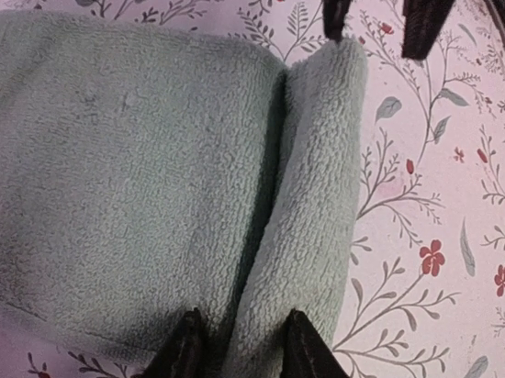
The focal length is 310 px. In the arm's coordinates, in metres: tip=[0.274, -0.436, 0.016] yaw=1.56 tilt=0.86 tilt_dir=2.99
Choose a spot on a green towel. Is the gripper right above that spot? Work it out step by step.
Green towel: pixel (122, 151)
Going straight down, the gripper lands at: (244, 324)
Offset right in the picture ≈ -0.045 m
Offset up in the picture ≈ 0.059 m
Picture right, in the arm's axes = (cos(yaw), sin(yaw)) = (cos(1.56), sin(1.56)) = (0.011, 1.000)
Picture up, in the arm's axes = (-sin(yaw), cos(yaw)) = (-1.000, 0.011)
Move = offset right × picture right + offset up × picture up = -0.045 × (0.011, 1.000) + 0.059 × (-1.000, 0.011) = (-0.059, -0.044) m
Target = tip + move = (0.274, -0.436) + (-0.059, -0.044) = (0.215, -0.480) m
Distance to move = √((-0.059)² + (-0.044)²) = 0.074 m
Lined up (within 0.02 m)? 0.074 ≥ 0.02, so no
